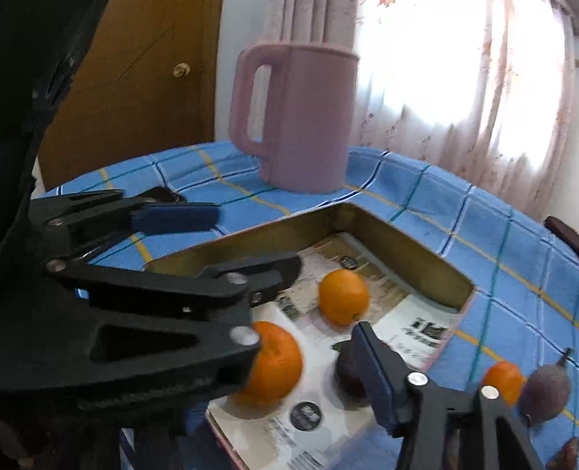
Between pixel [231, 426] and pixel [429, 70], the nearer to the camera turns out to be pixel [231, 426].
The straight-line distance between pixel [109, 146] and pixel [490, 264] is 111.9 cm.
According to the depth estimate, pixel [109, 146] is 76.9 cm from the camera.
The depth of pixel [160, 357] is 4.9 cm.
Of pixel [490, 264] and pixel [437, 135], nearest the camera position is pixel [490, 264].
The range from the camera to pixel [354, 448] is 10.4 cm.
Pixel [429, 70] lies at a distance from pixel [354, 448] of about 128.8 cm.
